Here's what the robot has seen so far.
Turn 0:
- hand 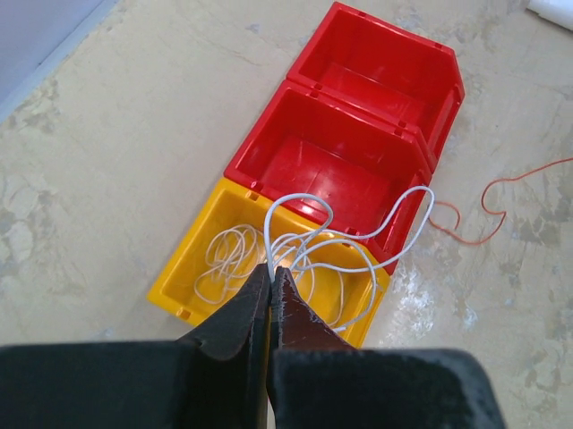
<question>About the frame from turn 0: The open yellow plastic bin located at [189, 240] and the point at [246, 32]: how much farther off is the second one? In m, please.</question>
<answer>It's 0.17m deeper.</answer>
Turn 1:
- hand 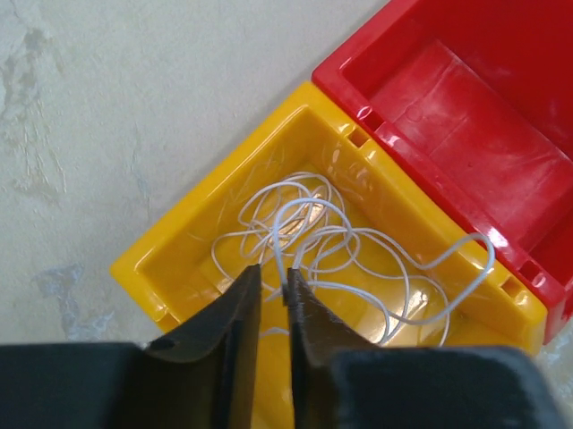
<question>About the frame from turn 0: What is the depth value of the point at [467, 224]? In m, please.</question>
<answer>That's 0.39m.</answer>
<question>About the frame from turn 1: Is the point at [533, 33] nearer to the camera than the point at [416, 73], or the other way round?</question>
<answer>It looks like the point at [533, 33] is nearer.</answer>
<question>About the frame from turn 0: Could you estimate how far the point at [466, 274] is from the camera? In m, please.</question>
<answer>Looks like 0.37m.</answer>
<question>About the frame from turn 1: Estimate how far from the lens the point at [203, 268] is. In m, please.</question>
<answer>It's roughly 0.22m from the lens.</answer>
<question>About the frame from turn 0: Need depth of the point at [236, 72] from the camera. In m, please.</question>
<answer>Roughly 0.44m.</answer>
